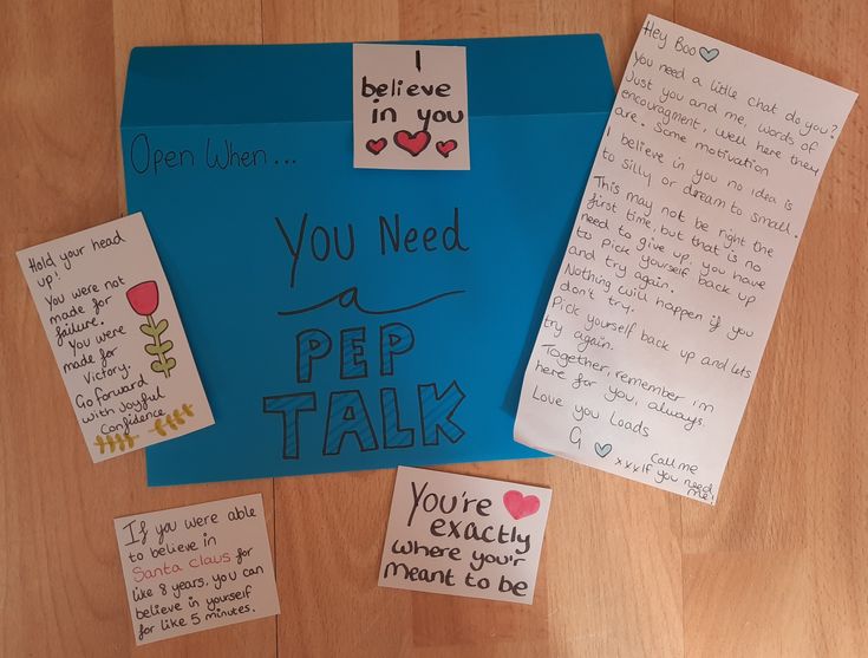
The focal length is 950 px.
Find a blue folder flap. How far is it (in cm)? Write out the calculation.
Position in the image: (330, 80)
Edge pixels: (128, 88), (606, 73)
Size in pixels = √((606 − 128)² + (88 − 73)²) = 478 px
Physical size ≈ 22.6 cm
Depth = focal length × physical size / size in pixels = 950 × 22.6 / 478 = 44.9 cm
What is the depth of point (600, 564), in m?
0.473
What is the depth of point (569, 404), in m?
0.465
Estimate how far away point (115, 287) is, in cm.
44.6
